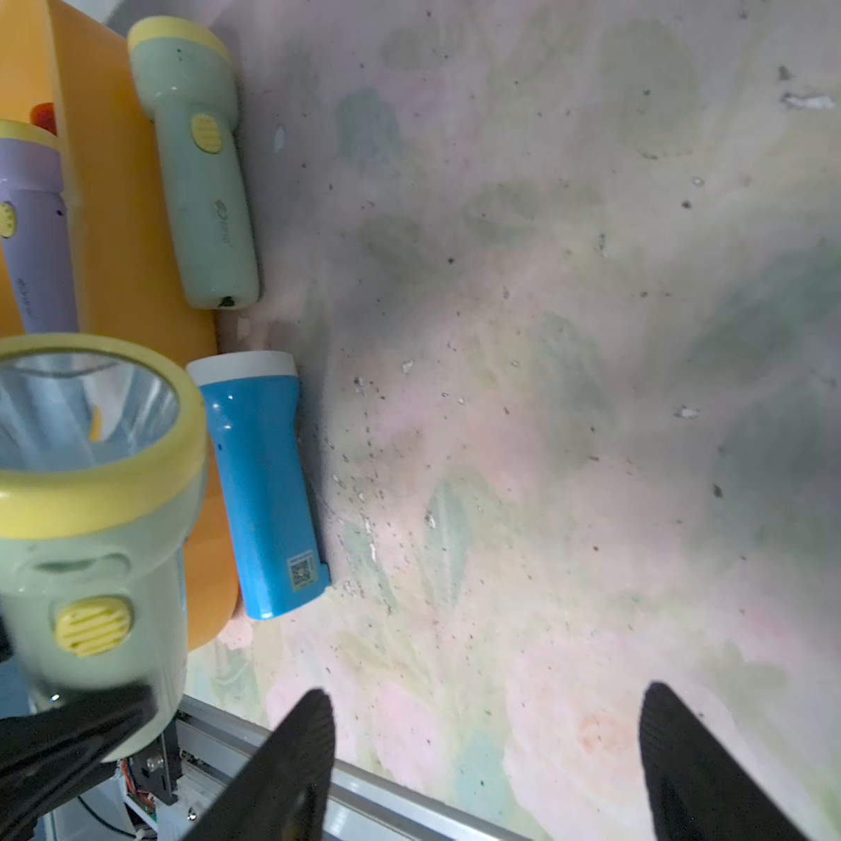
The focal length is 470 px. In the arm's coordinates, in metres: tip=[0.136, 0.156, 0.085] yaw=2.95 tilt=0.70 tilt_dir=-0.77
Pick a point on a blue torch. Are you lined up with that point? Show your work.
Blue torch: at (261, 496)
Spot straight below the gripper: (613, 577)
Error right in the image ≈ -0.153 m
Error up in the image ≈ 0.011 m
Image right, in the arm's axes = (cos(yaw), sin(yaw)) = (cos(2.95), sin(2.95)) = (-0.982, 0.190)
Image up, in the arm's axes = (-sin(yaw), cos(yaw)) = (-0.190, -0.982)
Move = error right × image right + error up × image up = -0.153 × (-0.982, 0.190) + 0.011 × (-0.190, -0.982) = (0.148, -0.040) m
Goal = tip + move = (0.136, 0.156) + (0.148, -0.040) = (0.284, 0.116) m
Distance to move = √(0.148² + (-0.040)²) = 0.153 m
Lined up (within 0.02 m)? 0.153 ≥ 0.02, so no
